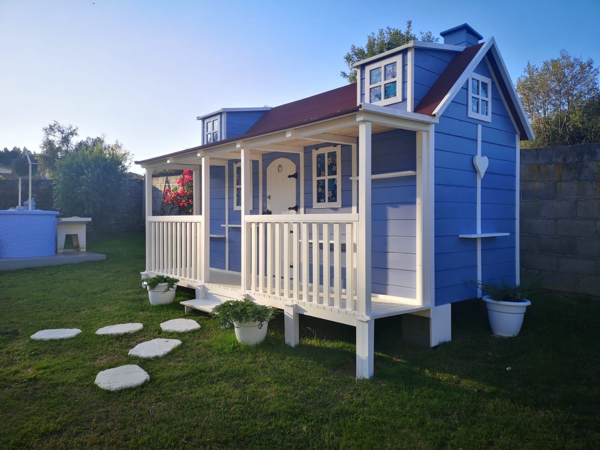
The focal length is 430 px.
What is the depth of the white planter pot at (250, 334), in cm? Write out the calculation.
Opposite edges: (234, 330), (267, 330)
Real size ≈ 34.1 cm
Size in pixels = 267 - 234 = 33 px
Distance = focal length × real size / size in pixels = 430 × 34.1 / 33 = 444.3 cm
